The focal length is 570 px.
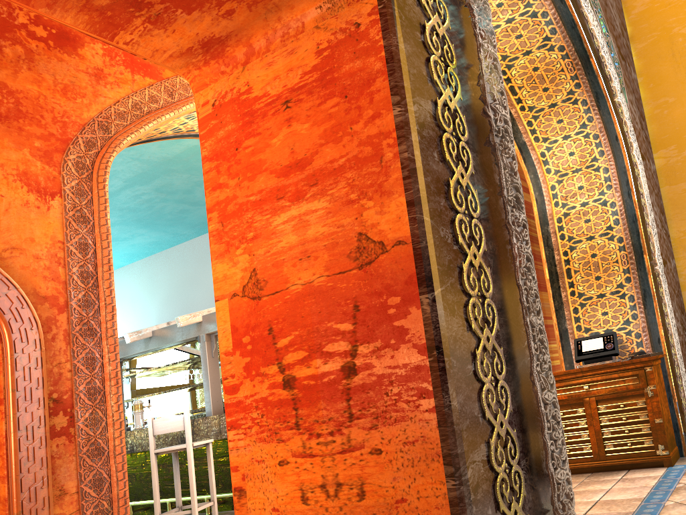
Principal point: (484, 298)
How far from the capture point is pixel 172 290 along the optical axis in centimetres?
1043

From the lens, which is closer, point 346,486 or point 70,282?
point 346,486

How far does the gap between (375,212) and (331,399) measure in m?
0.73

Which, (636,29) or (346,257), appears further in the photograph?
(636,29)

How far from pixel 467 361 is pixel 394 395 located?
0.29 m

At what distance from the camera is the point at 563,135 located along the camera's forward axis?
6.19 metres

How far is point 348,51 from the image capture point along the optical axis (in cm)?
223

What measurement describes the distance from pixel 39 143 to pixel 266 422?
319cm

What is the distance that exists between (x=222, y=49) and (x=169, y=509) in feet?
22.9

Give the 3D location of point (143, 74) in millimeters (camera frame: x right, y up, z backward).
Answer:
(-2868, 1881, -4803)

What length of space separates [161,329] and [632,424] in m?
6.62

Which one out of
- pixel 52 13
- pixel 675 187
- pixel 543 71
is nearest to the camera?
pixel 52 13

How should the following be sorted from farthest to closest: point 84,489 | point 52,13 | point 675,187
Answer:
point 675,187 → point 84,489 → point 52,13

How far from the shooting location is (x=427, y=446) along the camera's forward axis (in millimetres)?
1975

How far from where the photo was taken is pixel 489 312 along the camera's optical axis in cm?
234

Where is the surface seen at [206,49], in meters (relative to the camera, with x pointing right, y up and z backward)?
(-1.21, 1.08, -2.47)

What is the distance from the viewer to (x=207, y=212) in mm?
2579

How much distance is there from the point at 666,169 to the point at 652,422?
3968mm

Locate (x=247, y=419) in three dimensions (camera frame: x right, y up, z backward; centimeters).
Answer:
(-97, -51, -239)

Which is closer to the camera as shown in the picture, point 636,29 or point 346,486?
point 346,486

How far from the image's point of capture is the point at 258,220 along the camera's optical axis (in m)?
2.42

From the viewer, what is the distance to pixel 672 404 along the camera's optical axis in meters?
5.77

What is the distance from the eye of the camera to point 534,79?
19.0 ft
